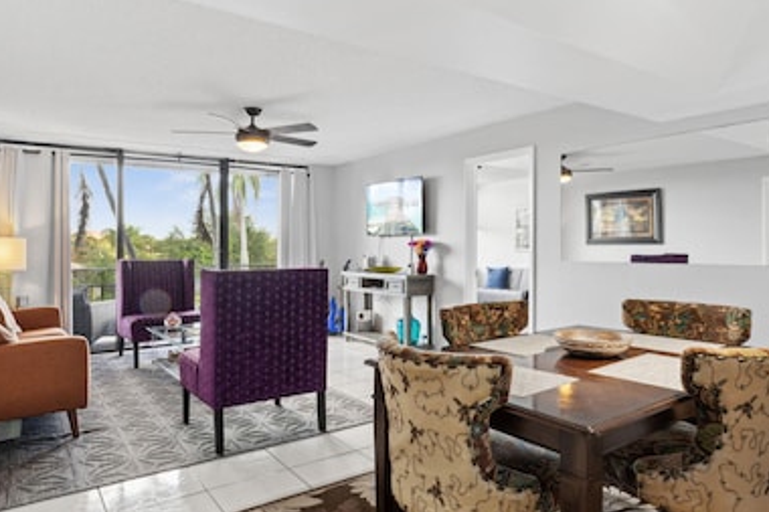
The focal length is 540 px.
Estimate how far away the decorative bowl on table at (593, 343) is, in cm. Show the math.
Endpoints: (555, 340), (631, 346)
Real size ~ 31.8 cm
Size in the image = sqrt((631 - 555)**2 + (346 - 340)**2) = 76 px
Depth = focal length * real size / size in the image = 540 * 31.8 / 76 = 225.9 cm
